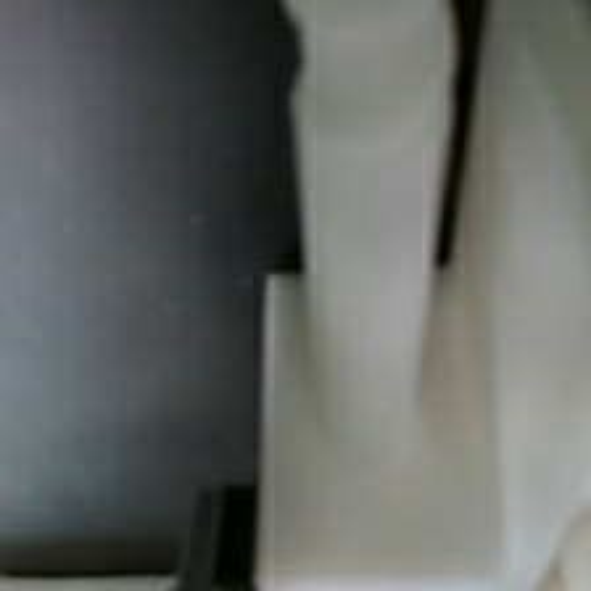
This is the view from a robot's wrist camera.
How far is pixel (120,486) from where the picture was taken?
A) 4.8 cm
B) 7.3 cm
C) 11.1 cm
D) 3.1 cm
Answer:
C
Need depth of pixel (452,238) from the camera.
A) 6.9 cm
B) 24.8 cm
C) 16.2 cm
D) 10.5 cm
Answer:
A
What's the z-distance of pixel (69,122) from the camera?
A) 4.1 cm
B) 6.2 cm
C) 9.2 cm
Answer:
B
I'm trying to tell which is farther from the camera, pixel (93,299) or pixel (175,484).
A) pixel (93,299)
B) pixel (175,484)
Answer:
B
How far from the camera would you say pixel (257,59) is?
A) 10.3 cm
B) 5.6 cm
Answer:
B
